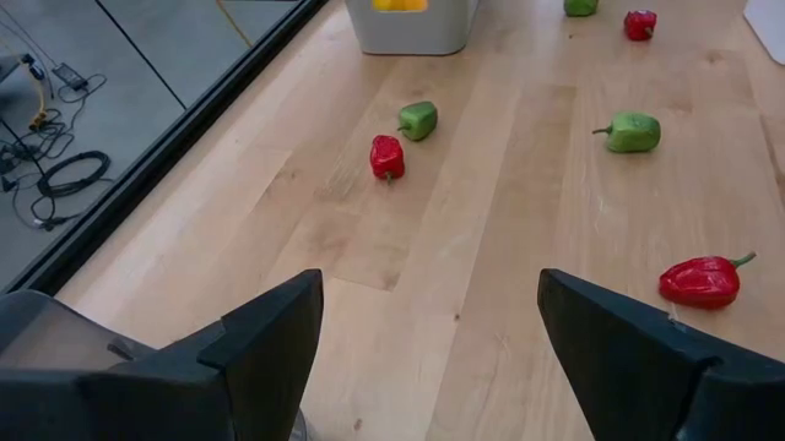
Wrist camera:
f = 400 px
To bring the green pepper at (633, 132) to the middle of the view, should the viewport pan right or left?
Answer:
right
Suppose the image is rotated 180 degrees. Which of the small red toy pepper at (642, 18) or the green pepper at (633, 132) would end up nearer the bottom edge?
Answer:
the small red toy pepper
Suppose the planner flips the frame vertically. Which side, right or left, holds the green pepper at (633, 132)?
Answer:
right
